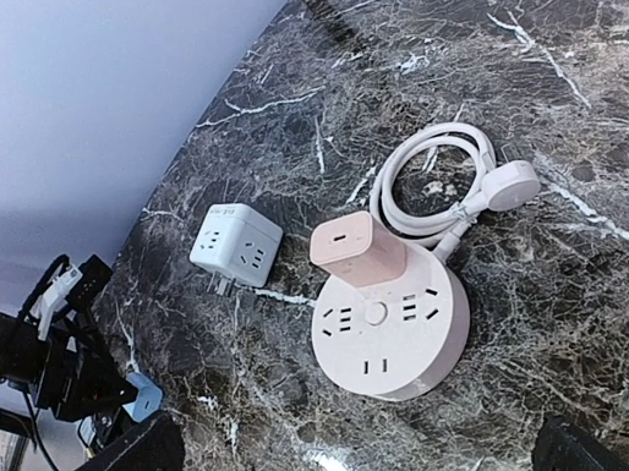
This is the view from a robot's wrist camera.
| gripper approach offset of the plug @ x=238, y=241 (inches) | 9 |
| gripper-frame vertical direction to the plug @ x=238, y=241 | down |
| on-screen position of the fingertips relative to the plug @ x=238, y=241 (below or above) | below |
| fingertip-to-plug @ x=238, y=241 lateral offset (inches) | 4 to the left |
